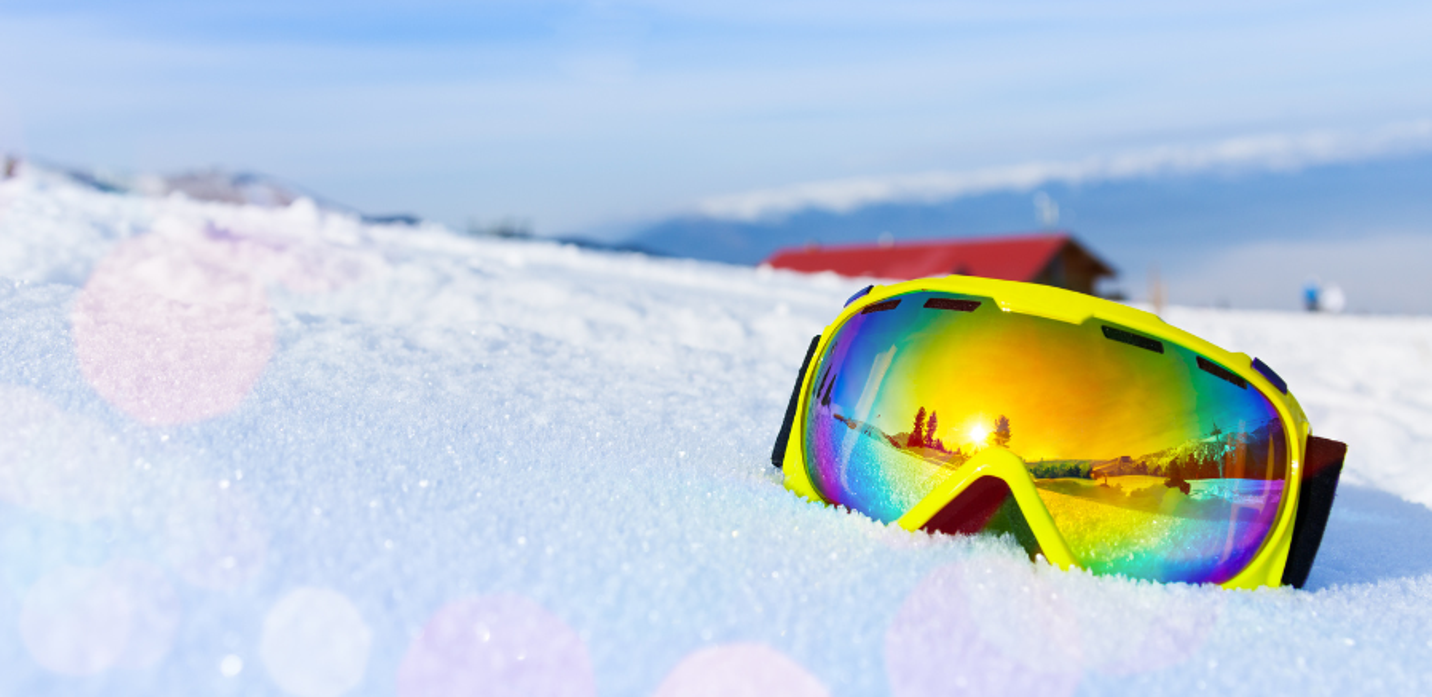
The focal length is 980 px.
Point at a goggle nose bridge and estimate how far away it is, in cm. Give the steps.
Pixel: (978, 503)
Edge pixels: (936, 487), (1067, 543)
Span in the image = √((1067 - 936)² + (543 - 487)²) = 142 px
Real span ≈ 4.6 cm
Depth = focal length · real span / span in the image = 980 · 4.6 / 142 = 31.7 cm
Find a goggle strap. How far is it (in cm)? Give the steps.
Pixel: (1313, 506)
Edge pixels: (1295, 587), (1329, 441)
Span in the image = √((1329 - 1295)² + (587 - 441)²) = 150 px
Real span ≈ 4.8 cm
Depth = focal length · real span / span in the image = 980 · 4.8 / 150 = 31.4 cm
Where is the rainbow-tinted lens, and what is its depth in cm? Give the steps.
Pixel: (1070, 426)
Edge pixels: (817, 374), (1281, 488)
Span in the image = √((1281 - 817)² + (488 - 374)²) = 478 px
Real span ≈ 16.6 cm
Depth = focal length · real span / span in the image = 980 · 16.6 / 478 = 34.0 cm
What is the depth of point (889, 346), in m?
0.370
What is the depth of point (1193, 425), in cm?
33.1
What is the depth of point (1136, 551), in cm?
31.9
